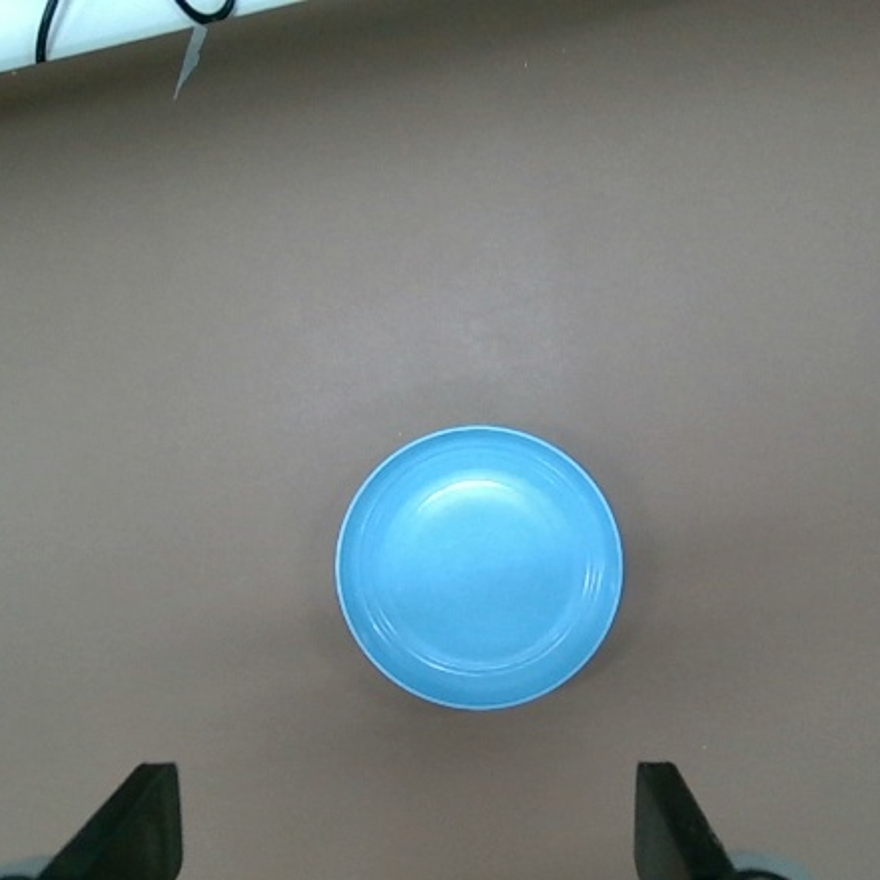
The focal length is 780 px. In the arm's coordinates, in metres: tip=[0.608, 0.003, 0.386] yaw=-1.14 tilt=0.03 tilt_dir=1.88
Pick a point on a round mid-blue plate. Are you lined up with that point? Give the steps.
Round mid-blue plate: at (477, 543)
Spot straight below the gripper: (462, 529)
Offset right in the image: about 0.012 m
Offset up in the image: about -0.011 m
Image right, in the arm's axes = (cos(yaw), sin(yaw)) = (cos(-1.14), sin(-1.14)) = (0.418, -0.909)
Image up, in the arm's axes = (-sin(yaw), cos(yaw)) = (0.909, 0.418)
Move = offset right * image right + offset up * image up = 0.012 * (0.418, -0.909) + (-0.011) * (0.909, 0.418) = (-0.005, -0.016) m
Goal = tip + move = (0.608, 0.003) + (-0.005, -0.016) = (0.603, -0.013) m
Distance to move = sqrt((-0.005)^2 + (-0.016)^2) = 0.017 m
Lined up (within 0.02 m)? 0.017 < 0.02, so yes
